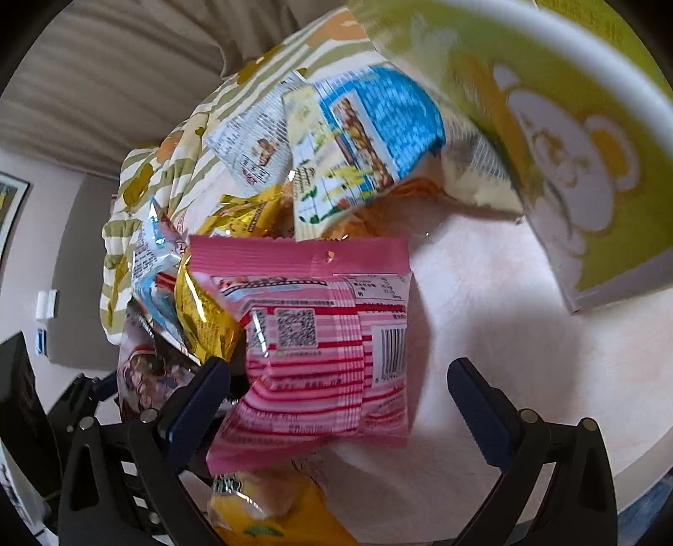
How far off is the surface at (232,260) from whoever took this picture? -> 10.8 cm
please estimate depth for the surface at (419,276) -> 15.0 cm
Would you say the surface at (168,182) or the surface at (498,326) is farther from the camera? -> the surface at (168,182)
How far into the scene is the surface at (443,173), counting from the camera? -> 11.5 cm
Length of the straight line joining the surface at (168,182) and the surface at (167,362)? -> 87.1 cm
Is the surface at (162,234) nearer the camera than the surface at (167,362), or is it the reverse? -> the surface at (167,362)
